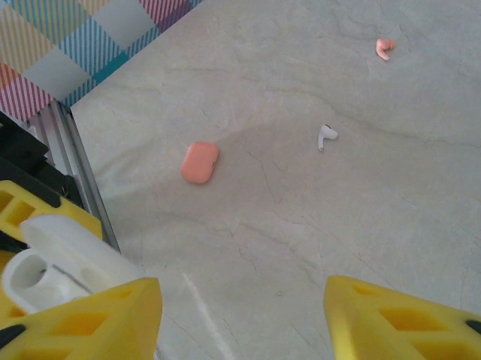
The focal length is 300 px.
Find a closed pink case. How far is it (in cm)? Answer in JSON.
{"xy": [200, 162], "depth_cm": 40.5}
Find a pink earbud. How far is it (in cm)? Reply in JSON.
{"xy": [385, 48], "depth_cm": 38.2}
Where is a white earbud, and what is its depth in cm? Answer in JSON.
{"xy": [325, 136], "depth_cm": 36.8}
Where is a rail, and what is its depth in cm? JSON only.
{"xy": [75, 161], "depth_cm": 51.8}
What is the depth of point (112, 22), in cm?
56.6
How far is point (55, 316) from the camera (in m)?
0.067
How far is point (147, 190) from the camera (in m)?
0.440
